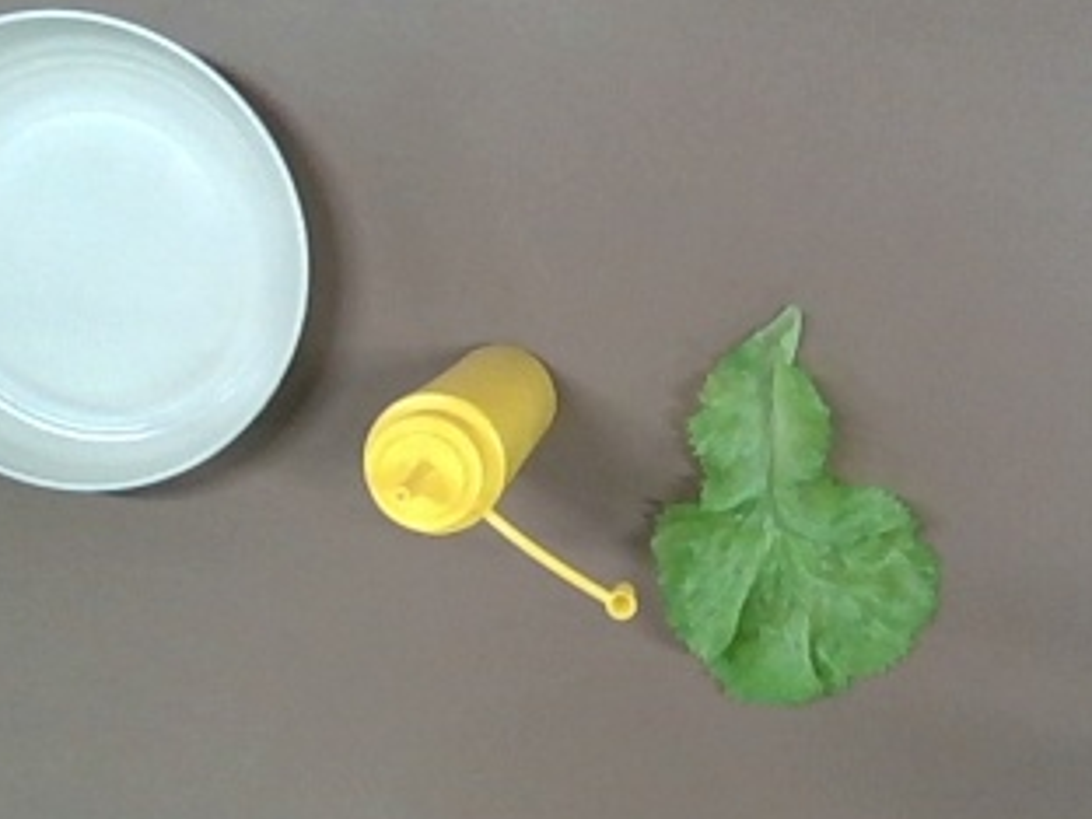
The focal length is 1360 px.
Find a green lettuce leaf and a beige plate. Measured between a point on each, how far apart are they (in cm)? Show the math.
Green lettuce leaf: at (789, 533), depth ≈ 57.4 cm
Beige plate: at (75, 253), depth ≈ 57.5 cm
Gap across the image ≈ 32.6 cm
Depth gap = 57.5 − 57.4 = 0.1 cm
Total distance = √(gap across the image² + depth gap²) = √(32.6² + 0.1²) = 32.6 cm
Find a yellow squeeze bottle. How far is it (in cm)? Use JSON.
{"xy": [460, 439], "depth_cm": 43.5}
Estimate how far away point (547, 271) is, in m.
0.58
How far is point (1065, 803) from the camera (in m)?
0.61
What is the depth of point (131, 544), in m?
0.60
